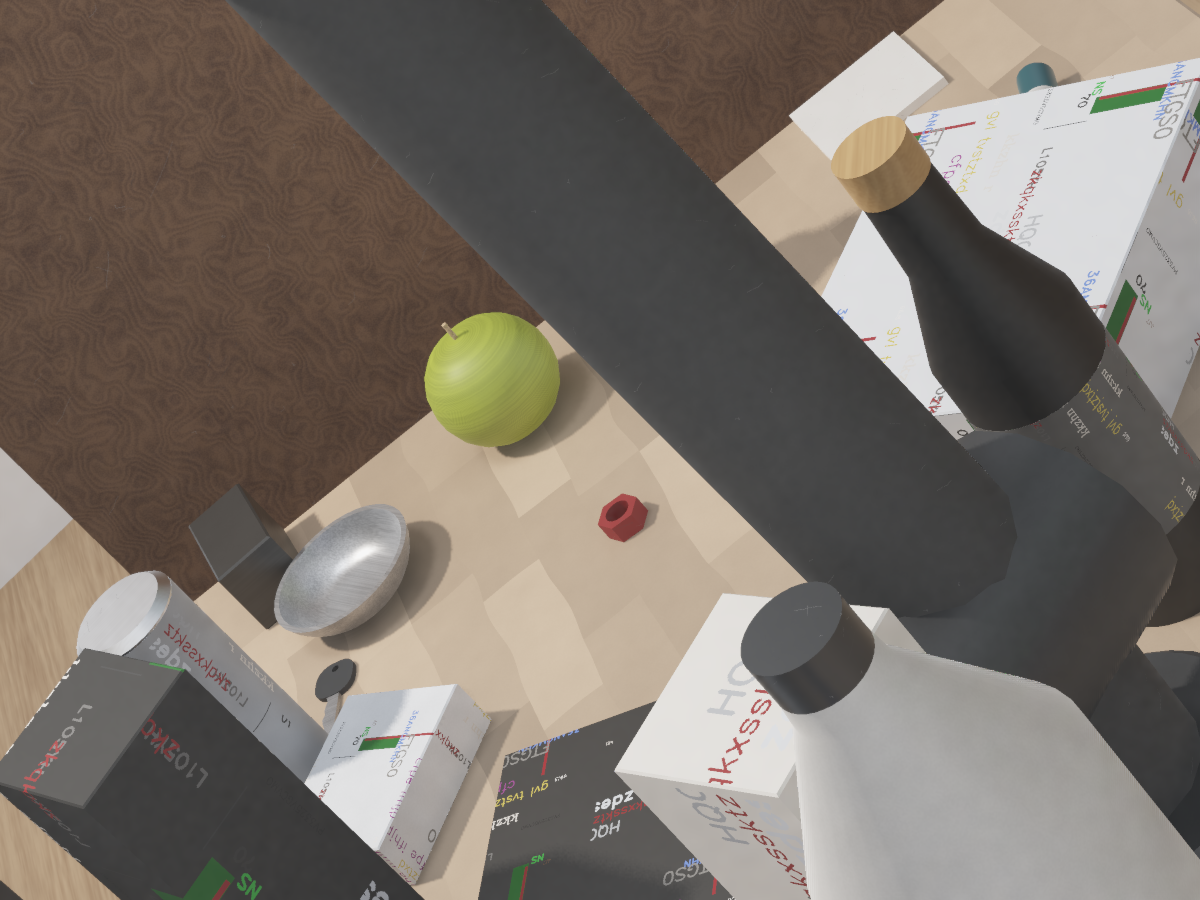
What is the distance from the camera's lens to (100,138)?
1.562 meters

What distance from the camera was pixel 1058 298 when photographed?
3.574 ft

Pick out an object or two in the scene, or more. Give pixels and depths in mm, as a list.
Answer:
- nut (623,517): 1405 mm
- box (399,768): 1343 mm

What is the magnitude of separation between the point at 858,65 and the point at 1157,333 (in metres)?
0.370

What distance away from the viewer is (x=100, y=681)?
1189 mm

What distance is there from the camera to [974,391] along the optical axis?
109.5cm

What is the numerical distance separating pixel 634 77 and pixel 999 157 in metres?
0.347

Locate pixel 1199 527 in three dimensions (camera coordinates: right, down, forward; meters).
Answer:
(0.222, 0.029, 1.142)

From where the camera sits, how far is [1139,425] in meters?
1.116

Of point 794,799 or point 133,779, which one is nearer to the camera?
point 794,799

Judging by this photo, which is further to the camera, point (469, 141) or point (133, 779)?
point (133, 779)

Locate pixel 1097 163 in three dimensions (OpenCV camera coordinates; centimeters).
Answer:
(20.7, -11.9, 128.2)

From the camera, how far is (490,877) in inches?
49.92

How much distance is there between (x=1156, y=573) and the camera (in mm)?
1018

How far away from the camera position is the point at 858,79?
1.555 metres

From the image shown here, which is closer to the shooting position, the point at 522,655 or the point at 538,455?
the point at 522,655

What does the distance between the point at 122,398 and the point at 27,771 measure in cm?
48.1

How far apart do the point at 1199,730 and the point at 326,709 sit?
20.36 inches
